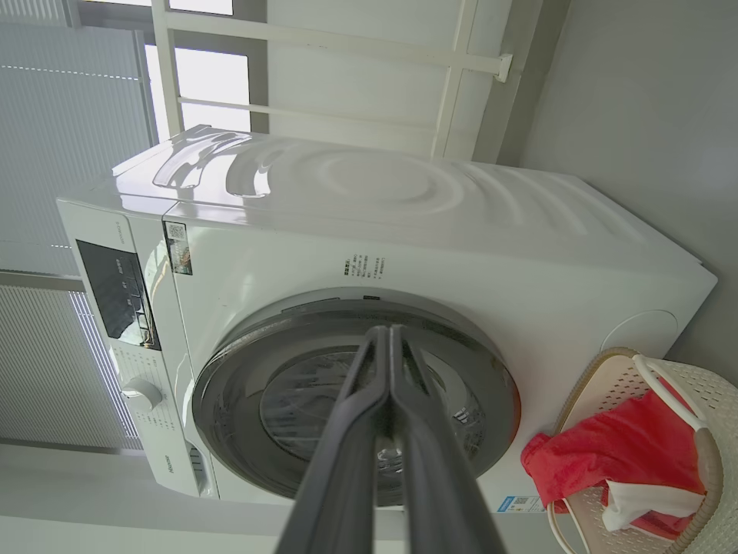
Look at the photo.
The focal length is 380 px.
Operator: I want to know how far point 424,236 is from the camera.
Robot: 47.6 cm
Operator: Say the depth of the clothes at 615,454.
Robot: 48.3 cm
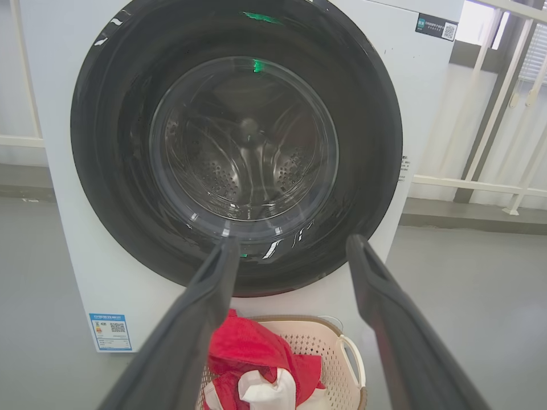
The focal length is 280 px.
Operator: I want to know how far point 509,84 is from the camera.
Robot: 131.9 cm
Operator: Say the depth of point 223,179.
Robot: 51.6 cm
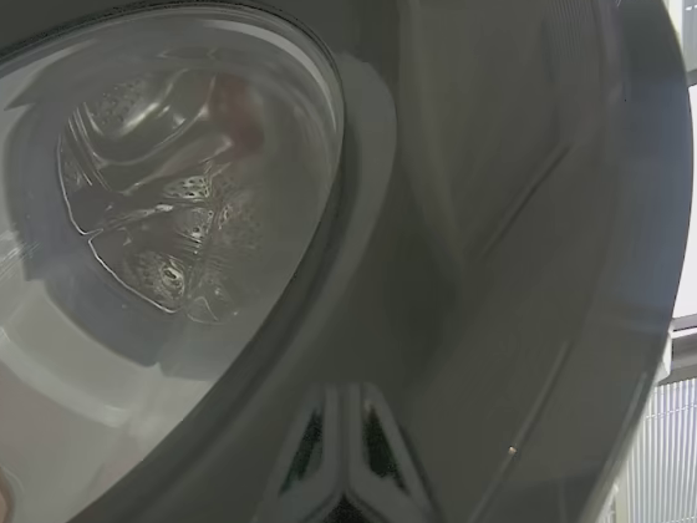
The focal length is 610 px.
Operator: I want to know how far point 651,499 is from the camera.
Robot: 203.3 cm
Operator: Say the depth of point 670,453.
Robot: 192.9 cm
